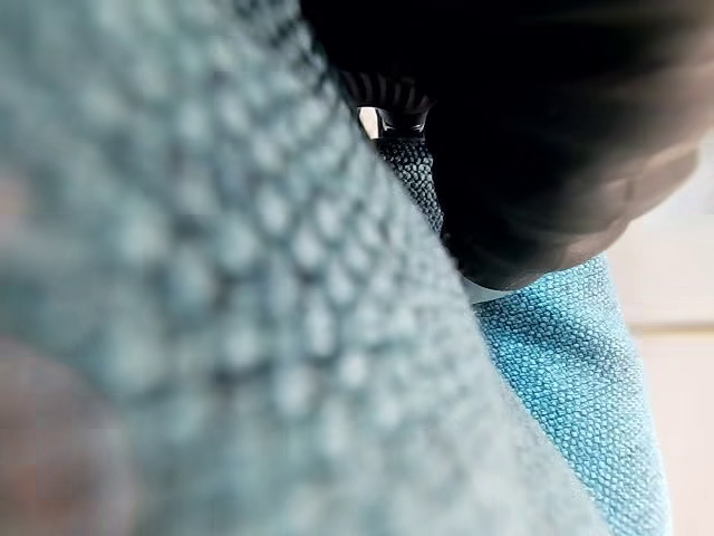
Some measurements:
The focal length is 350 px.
Query: From this vantage point, how far off is the surface at (x=359, y=197)? Use a full sentence.
Result: From the lens, the surface at (x=359, y=197) is about 66 mm away.
Query: The surface at (x=102, y=259) — depth? Use a full sentence.
Result: The surface at (x=102, y=259) appears at a camera distance of 36 mm.
Query: Tell me the distance from the viewpoint to the surface at (x=590, y=457). Use a full sentence.
Result: Seen from the camera, the surface at (x=590, y=457) lies at a depth of 94 mm.
Query: I want to know how far the surface at (x=326, y=288) is from the camera. Use a full sentence.
Result: Looking through the camera, the surface at (x=326, y=288) is about 62 mm away.
Query: At what distance from the camera does the surface at (x=367, y=278) appear? Use a full sentence.
Result: The camera is separated from the surface at (x=367, y=278) by 67 mm.
Query: What's the camera depth reading for the surface at (x=56, y=141)? Use a full sentence.
Result: In this image, the depth of the surface at (x=56, y=141) is roughly 35 mm.
